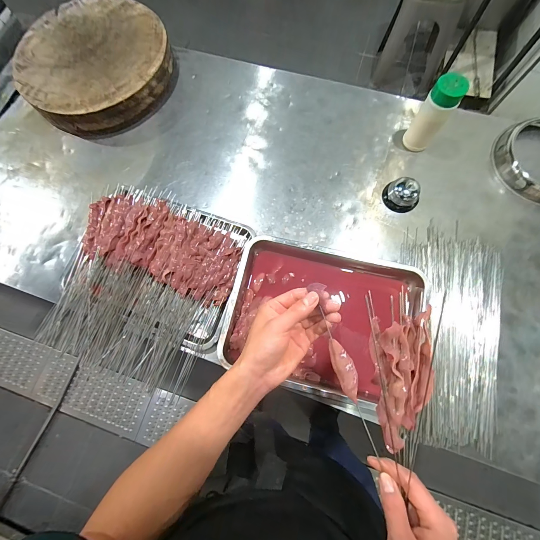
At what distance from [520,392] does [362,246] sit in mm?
410

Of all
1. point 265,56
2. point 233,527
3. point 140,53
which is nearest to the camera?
point 233,527

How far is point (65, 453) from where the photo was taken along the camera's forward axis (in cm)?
128.5

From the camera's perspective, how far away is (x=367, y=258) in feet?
1.977

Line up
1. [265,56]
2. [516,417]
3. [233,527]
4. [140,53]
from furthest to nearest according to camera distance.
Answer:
[265,56] → [140,53] → [516,417] → [233,527]

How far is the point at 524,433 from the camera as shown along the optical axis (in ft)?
1.672

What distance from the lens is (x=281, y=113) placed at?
2.356 ft

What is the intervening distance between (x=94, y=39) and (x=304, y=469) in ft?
3.602

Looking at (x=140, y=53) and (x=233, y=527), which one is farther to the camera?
(x=140, y=53)

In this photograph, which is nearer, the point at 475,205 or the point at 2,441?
the point at 475,205

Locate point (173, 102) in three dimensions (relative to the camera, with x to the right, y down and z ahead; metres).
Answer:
(-0.267, -0.463, 0.737)

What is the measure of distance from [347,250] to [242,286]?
0.833ft

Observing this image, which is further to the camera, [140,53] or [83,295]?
[140,53]

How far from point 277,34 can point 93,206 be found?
6.752 feet

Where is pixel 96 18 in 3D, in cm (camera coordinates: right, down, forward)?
(-47.7, -69.1, 72.7)

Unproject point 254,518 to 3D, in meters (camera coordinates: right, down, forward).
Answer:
(-0.019, 0.288, 0.308)

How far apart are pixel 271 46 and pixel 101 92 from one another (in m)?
1.741

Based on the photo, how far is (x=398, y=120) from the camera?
0.711 meters

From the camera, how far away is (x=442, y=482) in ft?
3.833

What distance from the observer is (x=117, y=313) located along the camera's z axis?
1.817 feet

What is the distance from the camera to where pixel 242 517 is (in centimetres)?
30.7

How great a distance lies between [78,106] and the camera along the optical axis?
2.147 feet

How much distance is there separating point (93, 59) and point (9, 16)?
507 mm
